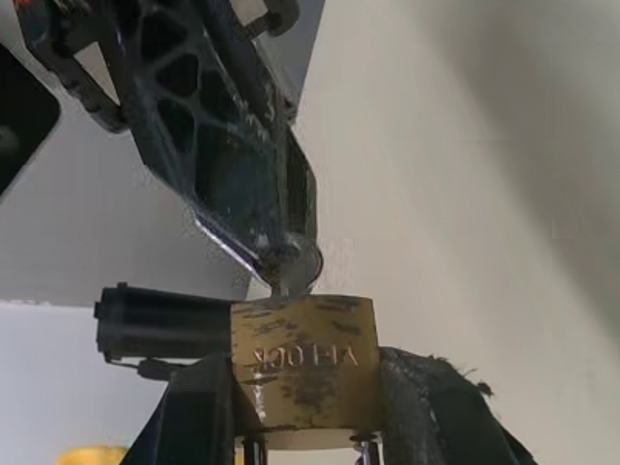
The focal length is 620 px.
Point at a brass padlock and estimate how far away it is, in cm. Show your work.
Location: (306, 351)
Endpoints: (246, 456), (376, 447)
Apparent size = sqrt((376 - 246)**2 + (456 - 447)**2) = 130 px
True size ~ 2.1 cm
Distance from the camera = focal length * true size / apparent size = 620 * 2.1 / 130 = 10.0 cm
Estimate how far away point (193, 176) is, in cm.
10.8
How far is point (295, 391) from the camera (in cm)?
9.6
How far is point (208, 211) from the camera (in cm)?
11.0
